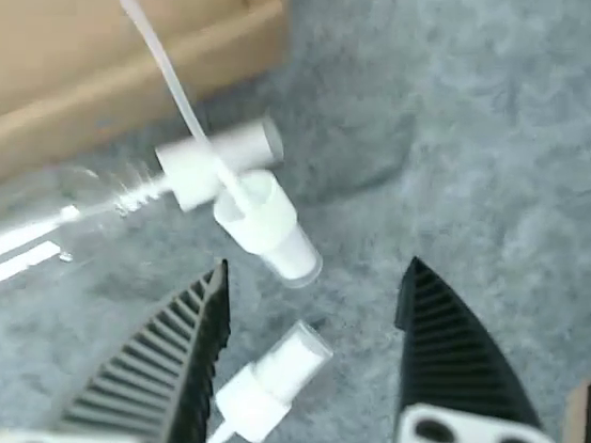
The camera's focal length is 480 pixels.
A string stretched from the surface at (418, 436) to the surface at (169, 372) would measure 46 mm.
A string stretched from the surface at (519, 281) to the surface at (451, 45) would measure 89 mm.
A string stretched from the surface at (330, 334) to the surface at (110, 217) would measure 91 mm.
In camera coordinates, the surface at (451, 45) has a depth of 176 mm.
